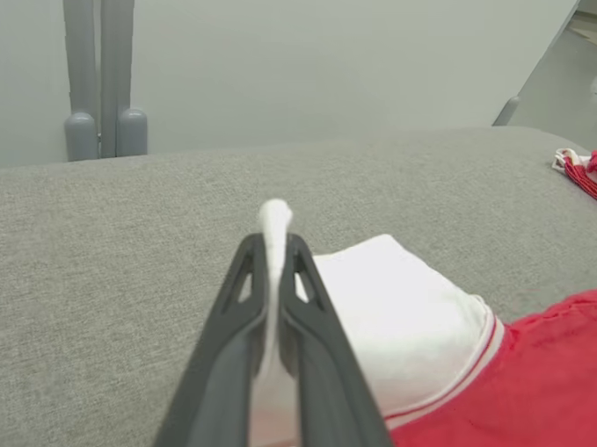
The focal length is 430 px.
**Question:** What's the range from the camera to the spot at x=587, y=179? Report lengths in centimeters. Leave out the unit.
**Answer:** 46.6

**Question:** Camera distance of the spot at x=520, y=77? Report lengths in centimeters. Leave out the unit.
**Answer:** 106.5

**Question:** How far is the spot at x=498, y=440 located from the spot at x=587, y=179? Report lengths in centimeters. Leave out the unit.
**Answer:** 36.7

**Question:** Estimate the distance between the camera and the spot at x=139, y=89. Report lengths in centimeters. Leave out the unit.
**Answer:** 57.3

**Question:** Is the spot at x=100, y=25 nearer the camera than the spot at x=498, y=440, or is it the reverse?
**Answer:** spot at x=498, y=440

